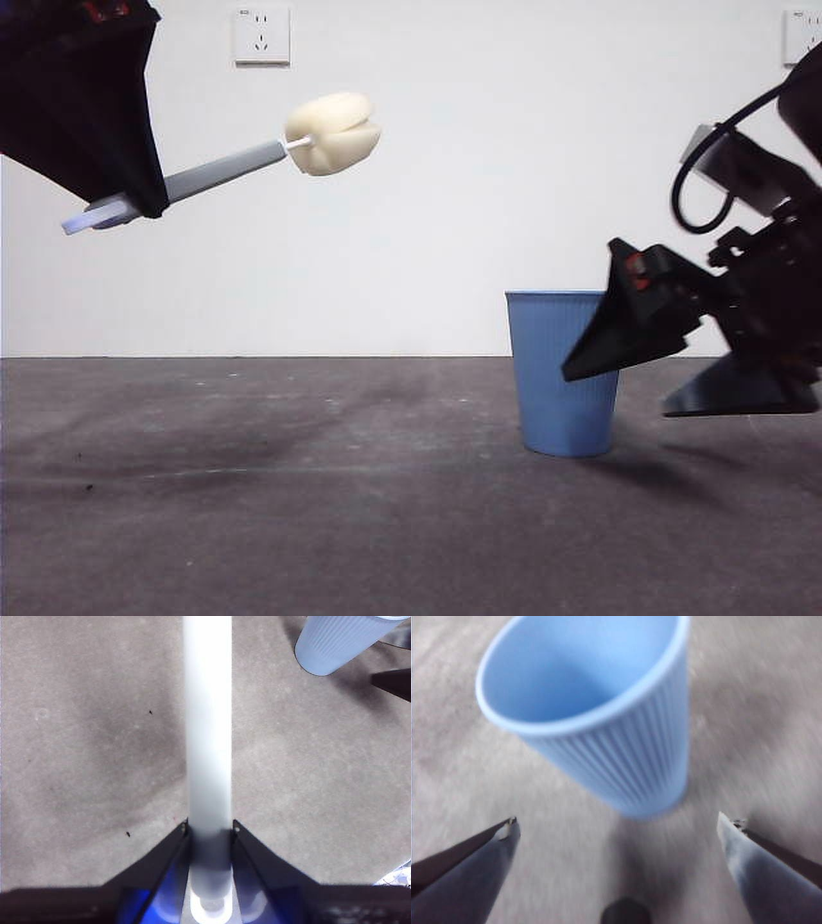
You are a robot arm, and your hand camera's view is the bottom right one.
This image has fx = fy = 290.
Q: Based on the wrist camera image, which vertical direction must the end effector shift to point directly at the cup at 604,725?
Up
